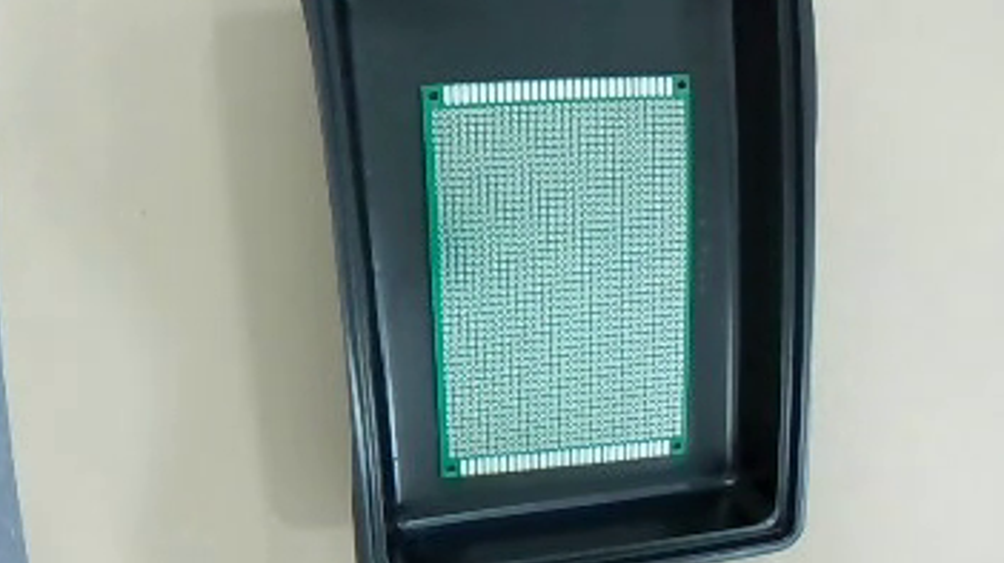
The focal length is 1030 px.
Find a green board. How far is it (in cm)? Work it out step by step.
Pixel: (559, 175)
Edges: (555, 81), (575, 463)
Apparent size = √((575 − 555)² + (463 − 81)²) = 383 px
Physical size ≈ 11.8 cm
Depth = focal length × physical size / apparent size = 1030 × 11.8 / 383 = 31.7 cm
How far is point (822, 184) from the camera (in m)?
0.297
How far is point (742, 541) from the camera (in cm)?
30.2
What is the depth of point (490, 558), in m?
0.303
